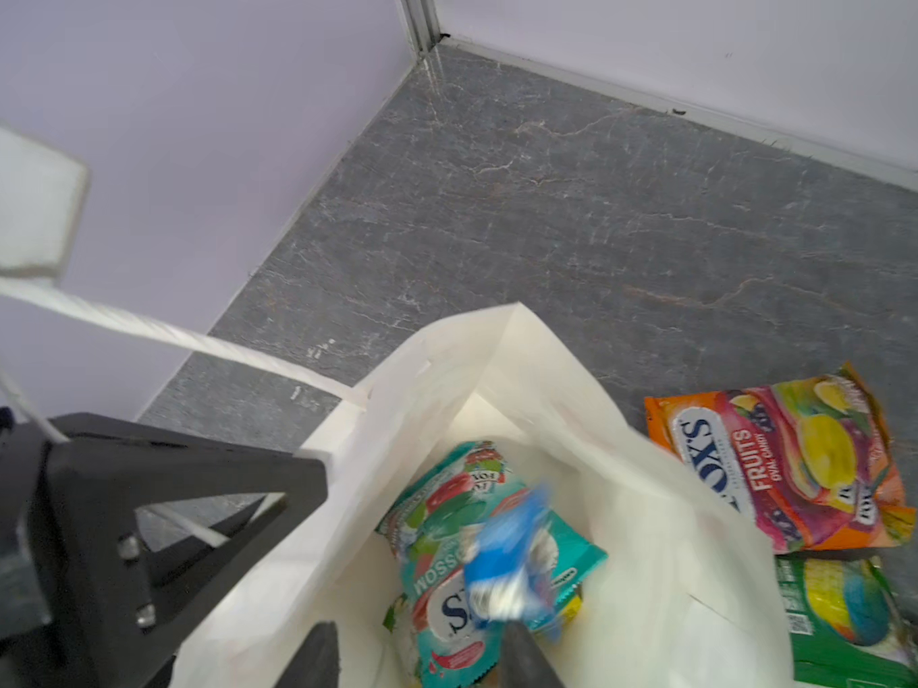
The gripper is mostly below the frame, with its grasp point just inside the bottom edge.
[INFO] the green packet @ (844, 664) distance (gripper tips): 351 mm
